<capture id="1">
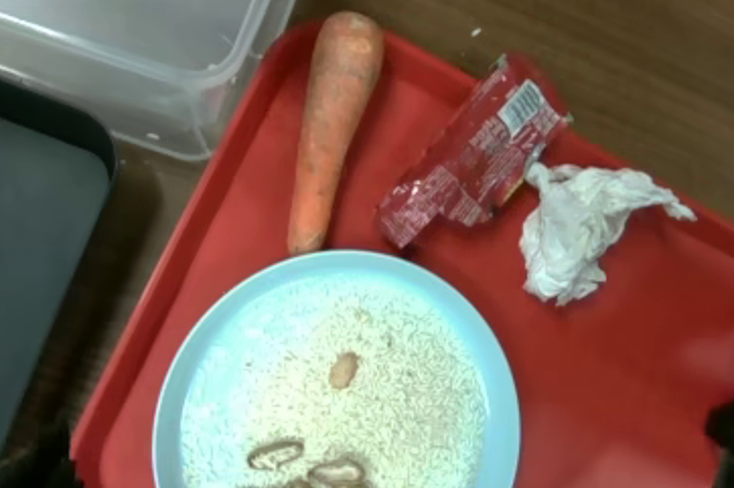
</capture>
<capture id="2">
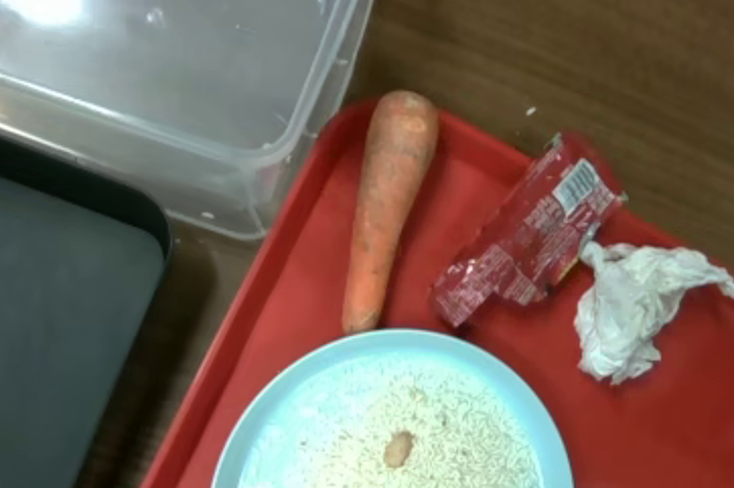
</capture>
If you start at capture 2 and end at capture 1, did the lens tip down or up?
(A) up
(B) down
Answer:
(B) down
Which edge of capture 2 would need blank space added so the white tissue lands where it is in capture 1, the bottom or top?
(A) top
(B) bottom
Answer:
(B) bottom
